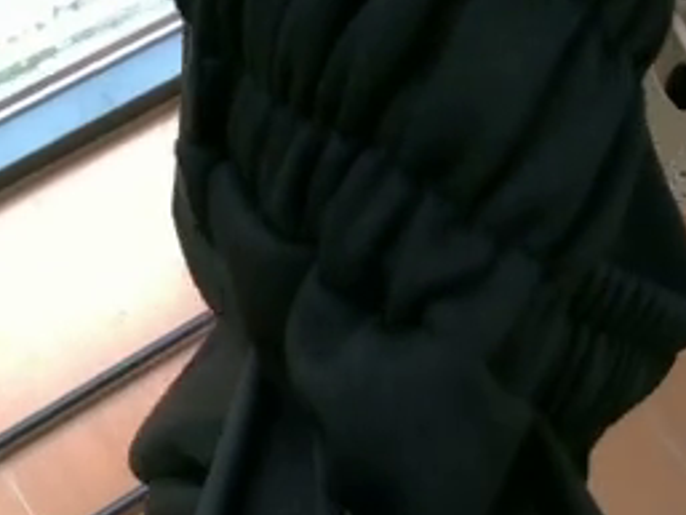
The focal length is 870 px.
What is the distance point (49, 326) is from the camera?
1.324 metres

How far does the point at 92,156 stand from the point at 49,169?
73 mm

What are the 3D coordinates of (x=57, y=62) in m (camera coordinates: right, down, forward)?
(-0.477, -0.322, 1.443)

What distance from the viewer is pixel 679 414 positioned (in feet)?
4.498

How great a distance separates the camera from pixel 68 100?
1424 millimetres

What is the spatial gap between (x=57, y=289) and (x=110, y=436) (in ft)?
0.830

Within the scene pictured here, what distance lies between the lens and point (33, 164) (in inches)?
55.08

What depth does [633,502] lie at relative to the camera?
1315 millimetres

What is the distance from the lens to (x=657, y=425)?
4.455ft

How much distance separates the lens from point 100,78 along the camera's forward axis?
4.749 ft

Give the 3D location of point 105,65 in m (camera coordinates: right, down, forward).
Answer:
(-0.401, -0.320, 1.460)

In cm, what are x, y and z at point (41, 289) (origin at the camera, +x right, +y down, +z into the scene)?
(-47.8, 5.0, 134.5)

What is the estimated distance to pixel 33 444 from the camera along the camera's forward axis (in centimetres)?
125.5

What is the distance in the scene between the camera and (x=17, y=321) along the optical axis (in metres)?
1.323

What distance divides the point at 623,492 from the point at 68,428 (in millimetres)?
844
